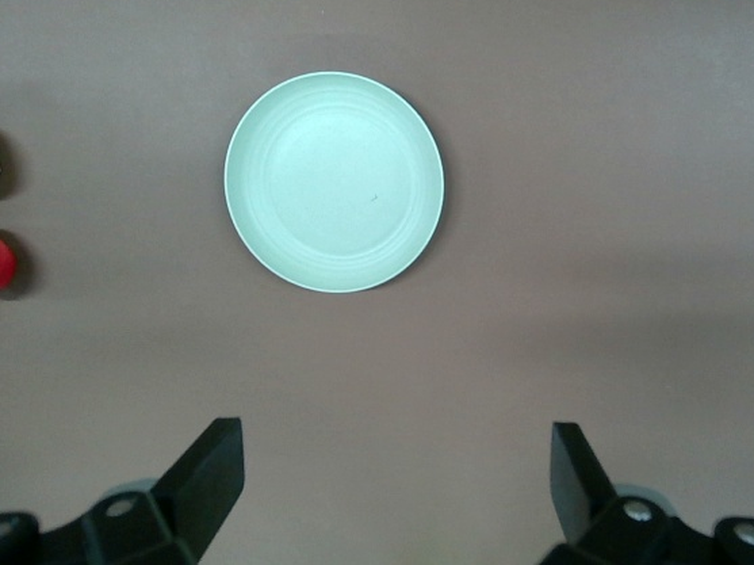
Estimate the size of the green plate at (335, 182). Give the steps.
Physical size ~ 22.9 cm
Edge pixels: (334, 72), (334, 293)
Apparent size = 293 - 72 = 221 px
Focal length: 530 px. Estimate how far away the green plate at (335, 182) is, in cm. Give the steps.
Depth = focal length * physical size / apparent size = 530 * 22.9 / 221 = 54.9 cm
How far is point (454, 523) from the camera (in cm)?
62.7
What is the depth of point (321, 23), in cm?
53.6
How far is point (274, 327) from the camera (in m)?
0.591
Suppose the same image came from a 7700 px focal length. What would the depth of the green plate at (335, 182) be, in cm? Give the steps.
Depth = focal length * physical size / apparent size = 7700 * 22.9 / 221 = 797.9 cm
